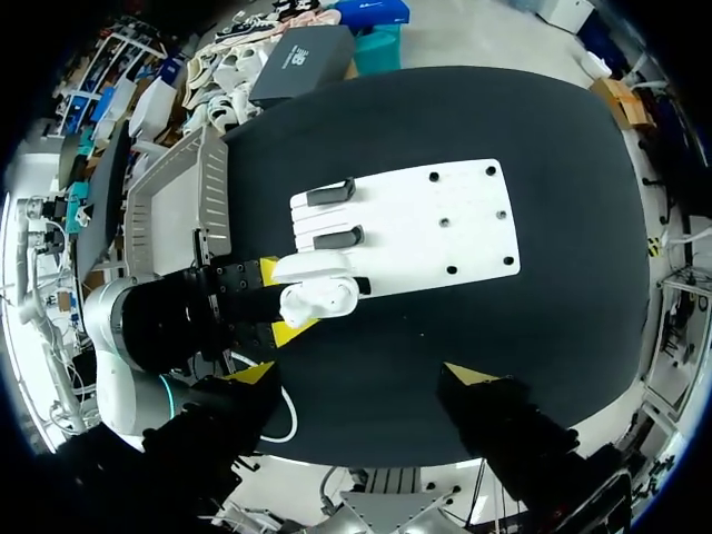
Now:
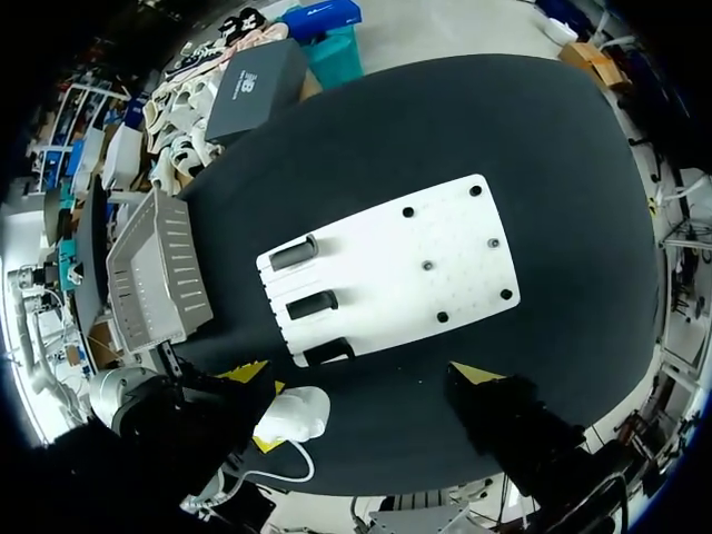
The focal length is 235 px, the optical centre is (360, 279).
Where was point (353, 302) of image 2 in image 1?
[375, 244]
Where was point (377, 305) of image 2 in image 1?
[395, 250]
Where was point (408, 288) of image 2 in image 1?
[425, 240]
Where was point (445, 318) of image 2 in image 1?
[454, 271]
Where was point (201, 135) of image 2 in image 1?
[243, 96]
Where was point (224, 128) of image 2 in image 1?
[269, 92]
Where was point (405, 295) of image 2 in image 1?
[421, 245]
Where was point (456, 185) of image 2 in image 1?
[476, 164]
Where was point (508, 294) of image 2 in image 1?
[510, 260]
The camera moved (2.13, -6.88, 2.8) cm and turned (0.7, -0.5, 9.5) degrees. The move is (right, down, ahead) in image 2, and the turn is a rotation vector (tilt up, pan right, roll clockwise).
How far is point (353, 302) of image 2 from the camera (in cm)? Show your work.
Match in image 1: (375, 244)
Lens distortion: small
With the camera's turn undone = (375, 244) rotated by (-0.7, 0.5, -9.5) degrees = (371, 245)
Parallax in y = 245 - 302 = -57 px
Pixels from centre = 245 - 279 = -34 px
Depth = (focal length · move down - pixels from centre · move ahead) / parallax = (235 · (-6.88) - (-34) · 2.8) / (-57) = (-1616.8 - (-95.2)) / (-57) = -1521.6 / (-57) = 26.7 cm
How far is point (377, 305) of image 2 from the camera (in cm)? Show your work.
Match in image 1: (395, 250)
Lens distortion: small
With the camera's turn undone = (395, 250) rotated by (-0.7, 0.5, -9.5) degrees = (392, 247)
Parallax in y = 247 - 305 = -58 px
Pixels from centre = 247 - 279 = -32 px
Depth = (focal length · move down - pixels from centre · move ahead) / parallax = (235 · (-6.88) - (-32) · 2.8) / (-58) = (-1616.8 - (-89.6)) / (-58) = -1527.2 / (-58) = 26.3 cm
